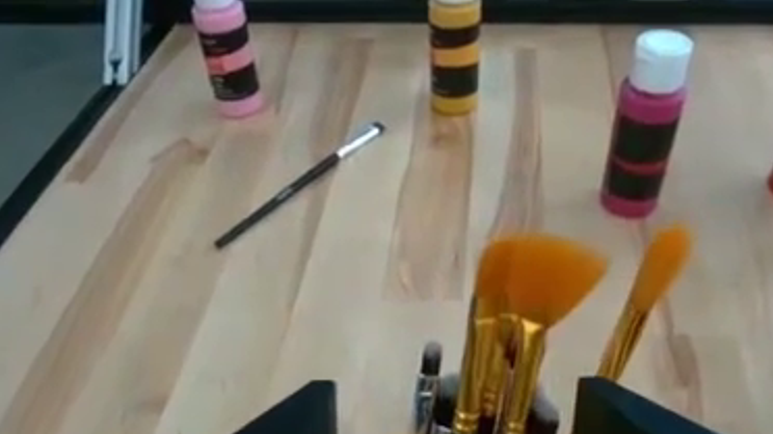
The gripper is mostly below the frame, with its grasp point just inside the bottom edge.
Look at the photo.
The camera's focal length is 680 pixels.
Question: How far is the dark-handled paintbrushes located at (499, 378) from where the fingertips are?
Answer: 0.042 m.

